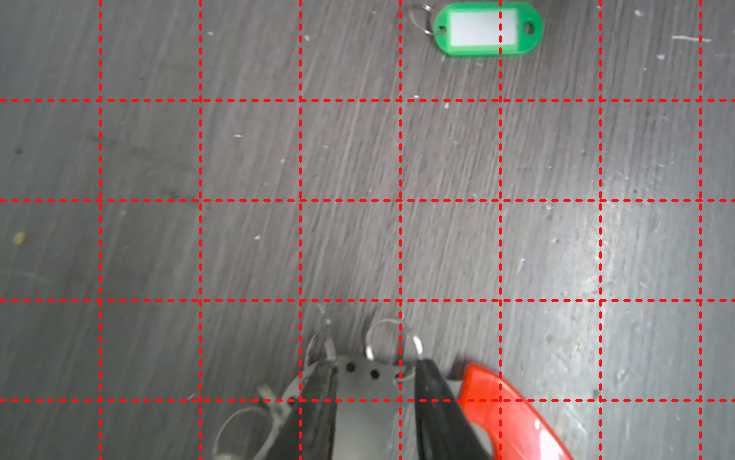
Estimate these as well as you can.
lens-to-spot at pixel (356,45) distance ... 14.0 centimetres
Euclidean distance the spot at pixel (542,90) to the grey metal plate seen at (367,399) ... 14.6 centimetres
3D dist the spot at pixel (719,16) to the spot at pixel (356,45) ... 16.7 centimetres
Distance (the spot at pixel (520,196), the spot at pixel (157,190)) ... 16.2 centimetres
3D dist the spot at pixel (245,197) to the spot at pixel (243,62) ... 6.1 centimetres
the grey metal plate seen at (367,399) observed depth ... 13.5 centimetres
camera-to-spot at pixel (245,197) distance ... 14.1 centimetres
